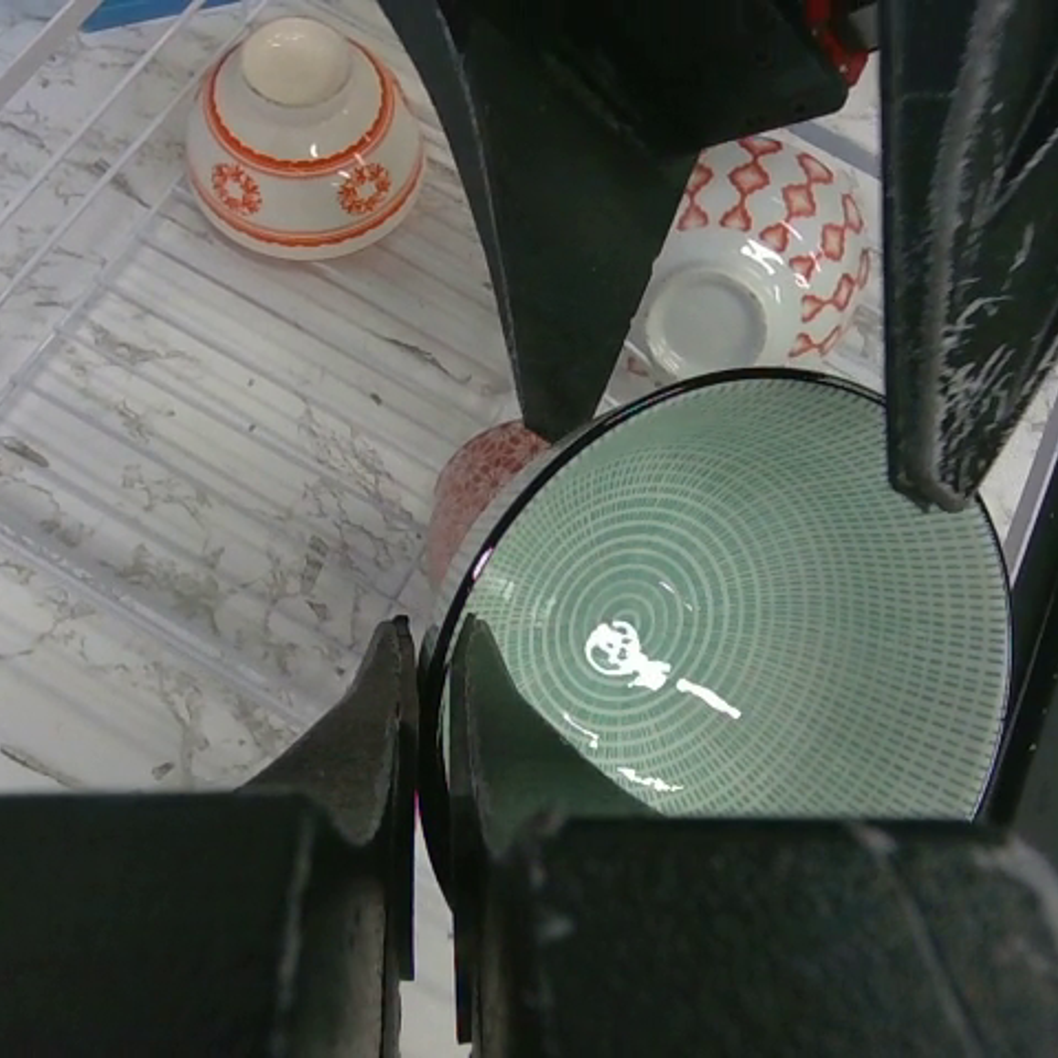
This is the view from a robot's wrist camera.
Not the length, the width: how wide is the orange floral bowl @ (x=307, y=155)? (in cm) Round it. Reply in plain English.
10 cm or so.
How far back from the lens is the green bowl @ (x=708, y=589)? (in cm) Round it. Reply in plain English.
It's about 18 cm away.
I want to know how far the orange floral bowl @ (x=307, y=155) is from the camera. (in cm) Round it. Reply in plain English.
It's roughly 36 cm from the lens.
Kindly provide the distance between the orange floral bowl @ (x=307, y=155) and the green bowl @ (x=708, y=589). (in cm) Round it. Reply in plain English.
Estimated: 28 cm.
